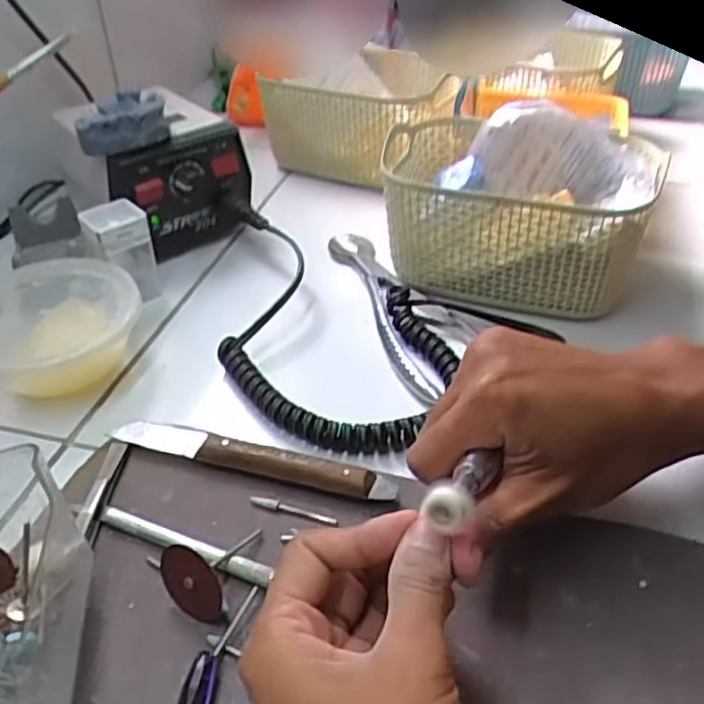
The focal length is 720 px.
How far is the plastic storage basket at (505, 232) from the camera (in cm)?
48.0
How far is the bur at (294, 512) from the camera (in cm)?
33.7
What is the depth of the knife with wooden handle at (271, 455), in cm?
35.9
